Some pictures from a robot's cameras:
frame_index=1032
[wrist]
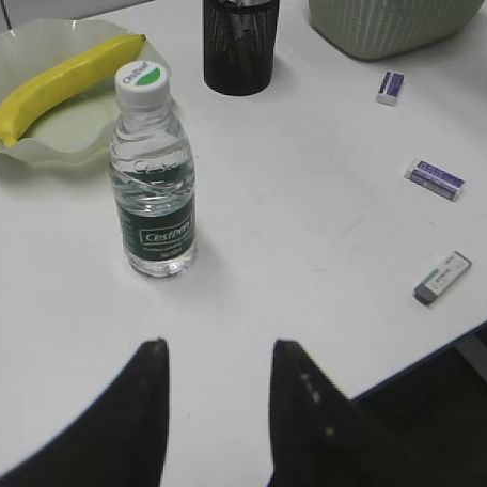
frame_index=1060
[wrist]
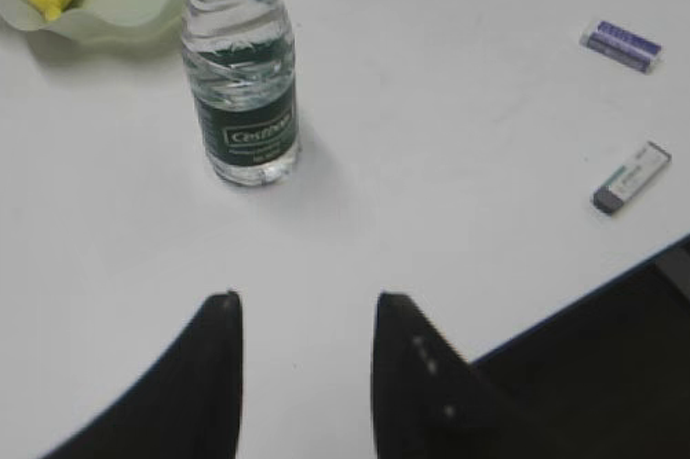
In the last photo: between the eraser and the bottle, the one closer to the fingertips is the bottle.
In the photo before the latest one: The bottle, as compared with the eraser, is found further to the left in the image.
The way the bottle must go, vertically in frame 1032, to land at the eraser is down.
